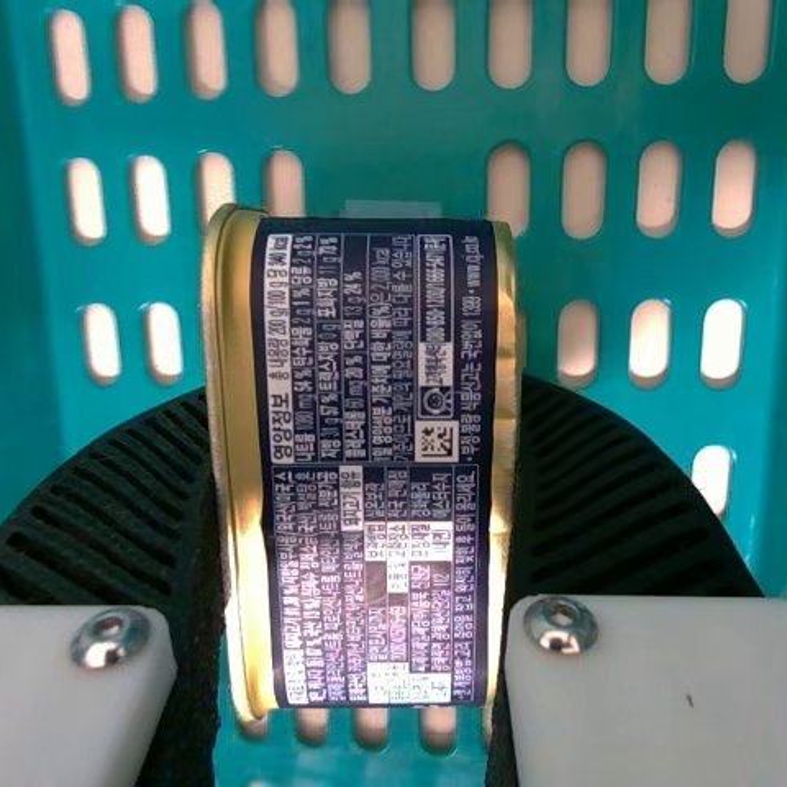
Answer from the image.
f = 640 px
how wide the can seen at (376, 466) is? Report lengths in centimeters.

4.8 centimeters.

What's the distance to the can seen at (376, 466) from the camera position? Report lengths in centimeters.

10.4 centimeters.

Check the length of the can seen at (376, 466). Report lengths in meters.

0.086 meters.

